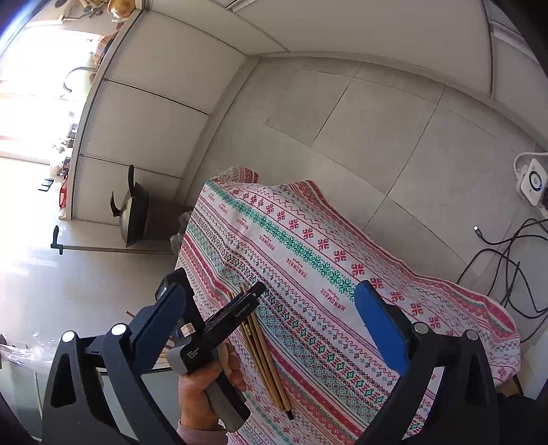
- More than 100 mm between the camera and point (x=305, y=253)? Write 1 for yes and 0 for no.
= 1
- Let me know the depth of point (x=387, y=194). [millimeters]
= 443
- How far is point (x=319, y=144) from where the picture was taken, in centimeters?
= 60
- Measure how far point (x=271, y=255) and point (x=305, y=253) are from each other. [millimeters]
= 63
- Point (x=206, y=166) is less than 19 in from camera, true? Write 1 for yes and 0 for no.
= 0
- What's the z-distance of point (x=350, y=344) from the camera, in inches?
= 8
